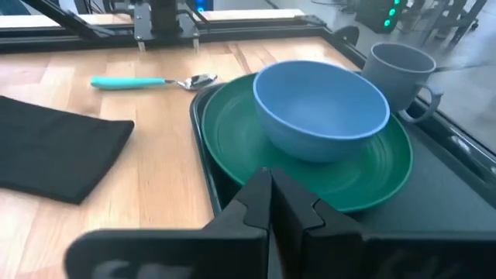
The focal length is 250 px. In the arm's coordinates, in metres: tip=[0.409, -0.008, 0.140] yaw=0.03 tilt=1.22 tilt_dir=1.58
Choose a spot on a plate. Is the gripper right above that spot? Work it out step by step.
Plate: at (232, 132)
Spot straight below the gripper: below the image
Offset right in the image ≈ -0.026 m
Offset up in the image ≈ 0.182 m
Image right, in the arm's axes = (cos(yaw), sin(yaw)) = (cos(0.03), sin(0.03)) = (1.000, 0.030)
Image up, in the arm's axes = (-sin(yaw), cos(yaw)) = (-0.030, 1.000)
Move = offset right × image right + offset up × image up = -0.026 × (1.000, 0.030) + 0.182 × (-0.030, 1.000) = (-0.031, 0.181) m
Goal = tip + move = (0.409, -0.008) + (-0.031, 0.181) = (0.378, 0.173) m
Distance to move = √((-0.031)² + 0.181²) = 0.184 m
Lined up (within 0.02 m)? 0.184 ≥ 0.02, so no
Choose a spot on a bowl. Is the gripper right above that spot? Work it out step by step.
Bowl: at (322, 108)
Spot straight below the gripper: below the image
Offset right in the image ≈ 0.094 m
Offset up in the image ≈ 0.215 m
Image right, in the arm's axes = (cos(yaw), sin(yaw)) = (cos(0.03), sin(0.03)) = (1.000, 0.030)
Image up, in the arm's axes = (-sin(yaw), cos(yaw)) = (-0.030, 1.000)
Move = offset right × image right + offset up × image up = 0.094 × (1.000, 0.030) + 0.215 × (-0.030, 1.000) = (0.088, 0.218) m
Goal = tip + move = (0.409, -0.008) + (0.088, 0.218) = (0.497, 0.210) m
Distance to move = √(0.088² + 0.218²) = 0.235 m
Lined up (within 0.02 m)? 0.235 ≥ 0.02, so no
